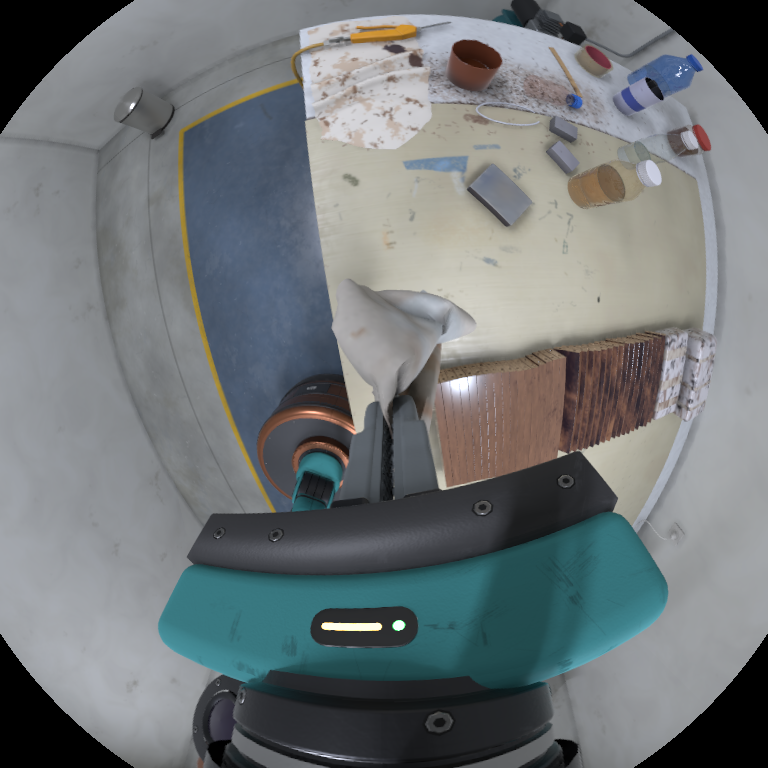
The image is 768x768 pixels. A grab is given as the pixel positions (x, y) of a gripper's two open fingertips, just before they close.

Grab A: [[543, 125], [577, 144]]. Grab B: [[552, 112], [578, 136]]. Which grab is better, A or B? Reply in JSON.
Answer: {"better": "A", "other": "slips"}

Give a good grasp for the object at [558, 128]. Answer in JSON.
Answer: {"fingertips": [[547, 118], [574, 143]]}

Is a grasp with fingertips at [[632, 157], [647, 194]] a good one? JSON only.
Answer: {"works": true}

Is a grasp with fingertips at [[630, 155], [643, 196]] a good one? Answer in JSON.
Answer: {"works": true}

